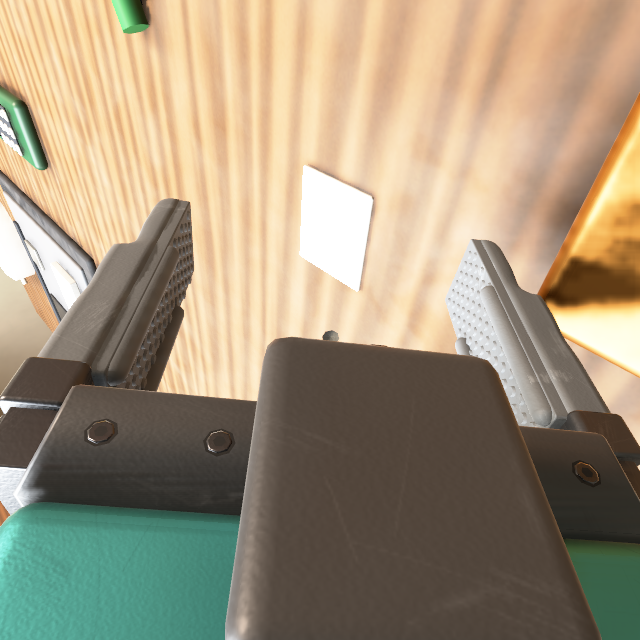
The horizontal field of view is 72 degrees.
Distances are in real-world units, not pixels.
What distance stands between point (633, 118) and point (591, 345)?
0.068 m

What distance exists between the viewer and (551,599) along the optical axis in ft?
0.122

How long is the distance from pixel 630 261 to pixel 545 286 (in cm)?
2.6

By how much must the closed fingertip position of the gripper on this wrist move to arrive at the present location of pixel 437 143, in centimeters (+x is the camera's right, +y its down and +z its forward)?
(4.6, -5.0, 2.6)

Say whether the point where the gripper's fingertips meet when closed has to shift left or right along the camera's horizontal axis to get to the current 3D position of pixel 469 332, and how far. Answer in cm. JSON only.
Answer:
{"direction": "right", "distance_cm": 4.6}

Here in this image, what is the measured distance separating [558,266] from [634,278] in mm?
21

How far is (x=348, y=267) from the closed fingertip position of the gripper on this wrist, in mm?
97

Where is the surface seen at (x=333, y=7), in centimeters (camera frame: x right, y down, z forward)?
(0.6, -13.4, 18.8)

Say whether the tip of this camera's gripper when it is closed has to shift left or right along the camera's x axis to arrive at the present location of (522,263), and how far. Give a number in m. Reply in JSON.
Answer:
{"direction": "right", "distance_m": 0.080}

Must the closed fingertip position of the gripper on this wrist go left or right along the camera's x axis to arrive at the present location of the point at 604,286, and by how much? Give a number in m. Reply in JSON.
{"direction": "right", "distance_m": 0.083}

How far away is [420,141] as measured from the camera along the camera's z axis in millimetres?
187

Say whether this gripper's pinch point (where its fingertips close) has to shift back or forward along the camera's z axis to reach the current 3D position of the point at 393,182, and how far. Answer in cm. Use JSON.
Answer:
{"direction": "forward", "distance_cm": 5.0}

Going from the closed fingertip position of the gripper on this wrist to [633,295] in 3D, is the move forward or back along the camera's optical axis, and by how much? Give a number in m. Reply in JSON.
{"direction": "back", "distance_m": 0.029}

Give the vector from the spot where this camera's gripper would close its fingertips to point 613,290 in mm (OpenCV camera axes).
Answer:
(85, 15, -26)

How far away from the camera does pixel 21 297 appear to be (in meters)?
1.682

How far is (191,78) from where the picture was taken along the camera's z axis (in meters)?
0.282

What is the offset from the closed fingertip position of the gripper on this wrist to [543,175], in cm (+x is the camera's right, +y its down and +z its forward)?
(7.8, -2.9, 0.2)

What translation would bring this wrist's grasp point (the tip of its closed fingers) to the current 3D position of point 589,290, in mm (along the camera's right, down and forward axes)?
(81, 14, -21)

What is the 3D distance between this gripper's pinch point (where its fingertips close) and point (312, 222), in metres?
0.106

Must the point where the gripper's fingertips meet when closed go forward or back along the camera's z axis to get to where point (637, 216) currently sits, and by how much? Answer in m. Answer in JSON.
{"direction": "back", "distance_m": 0.038}
